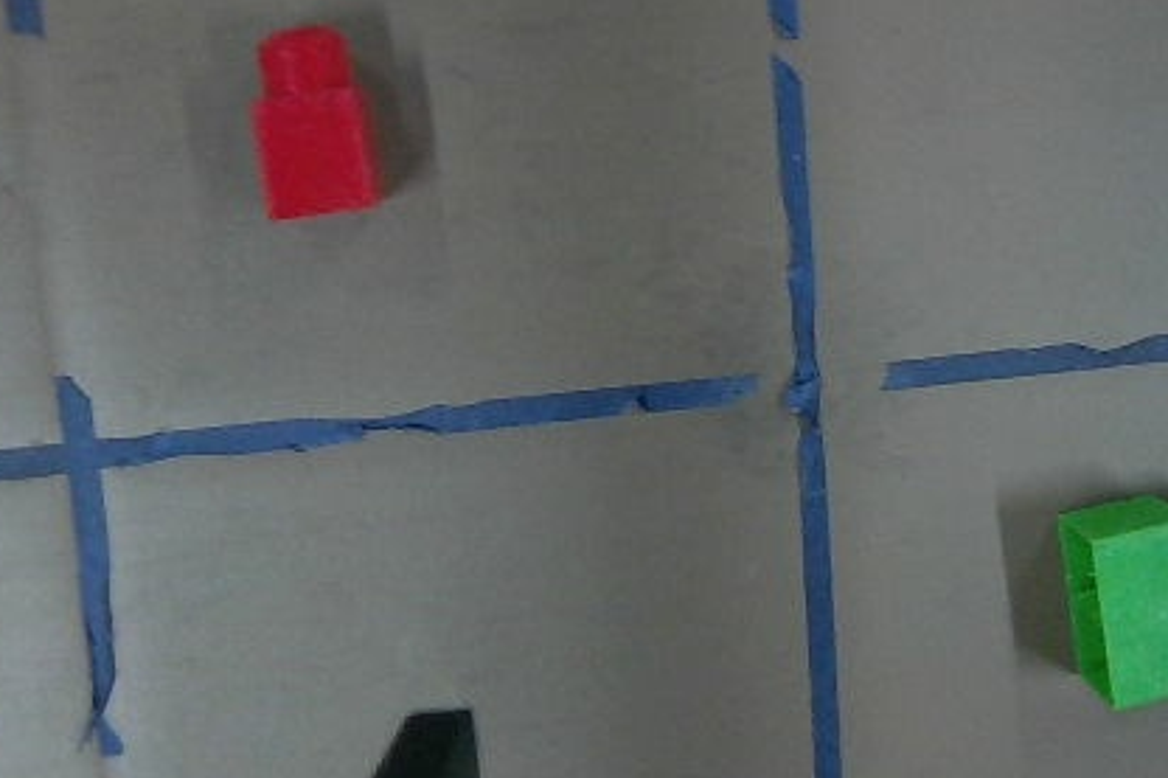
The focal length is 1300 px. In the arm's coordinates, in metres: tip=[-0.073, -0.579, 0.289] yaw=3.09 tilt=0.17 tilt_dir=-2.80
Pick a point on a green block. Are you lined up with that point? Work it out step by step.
Green block: pixel (1144, 557)
Going straight down, the gripper lands at: (681, 406)
Gap right in the image ~ 0.155 m
Gap up in the image ~ -0.055 m
Image right, in the arm's axes = (cos(yaw), sin(yaw)) = (cos(3.09), sin(3.09)) = (-0.999, 0.052)
Image up, in the arm's axes = (-sin(yaw), cos(yaw)) = (-0.052, -0.999)
Move = gap right * image right + gap up * image up = 0.155 * (-0.999, 0.052) + (-0.055) * (-0.052, -0.999) = (-0.152, 0.063) m
Target = tip + move = (-0.073, -0.579) + (-0.152, 0.063) = (-0.225, -0.516) m
Distance to move = sqrt((-0.152)**2 + 0.063**2) = 0.165 m
Lined up (within 0.02 m)? 0.165 >= 0.02, so no
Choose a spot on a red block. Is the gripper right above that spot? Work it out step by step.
Red block: pixel (313, 136)
Going straight down, the gripper lands at: (681, 406)
Gap right in the image ~ -0.112 m
Gap up in the image ~ 0.090 m
Image right, in the arm's axes = (cos(yaw), sin(yaw)) = (cos(3.09), sin(3.09)) = (-0.999, 0.052)
Image up, in the arm's axes = (-sin(yaw), cos(yaw)) = (-0.052, -0.999)
Move = gap right * image right + gap up * image up = -0.112 * (-0.999, 0.052) + 0.090 * (-0.052, -0.999) = (0.107, -0.096) m
Target = tip + move = (-0.073, -0.579) + (0.107, -0.096) = (0.034, -0.675) m
Distance to move = sqrt(0.107**2 + (-0.096)**2) = 0.144 m
Lined up (within 0.02 m)? 0.144 >= 0.02, so no
